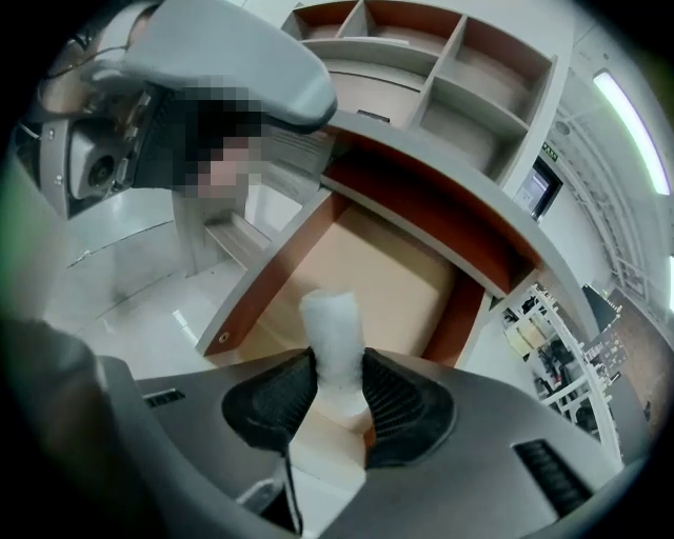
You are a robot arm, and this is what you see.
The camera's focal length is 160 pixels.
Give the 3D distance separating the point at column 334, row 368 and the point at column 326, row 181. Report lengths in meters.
Approximately 0.156 meters.

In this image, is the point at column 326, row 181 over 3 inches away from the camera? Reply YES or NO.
YES.

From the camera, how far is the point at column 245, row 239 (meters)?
Looks like 0.625 meters.

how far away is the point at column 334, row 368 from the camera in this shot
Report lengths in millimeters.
Roughly 98 millimeters from the viewpoint.

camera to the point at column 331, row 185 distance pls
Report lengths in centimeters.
The camera is 13.9 centimeters from the point at column 331, row 185.

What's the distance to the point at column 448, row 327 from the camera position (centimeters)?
It's roughly 14.4 centimeters from the lens.

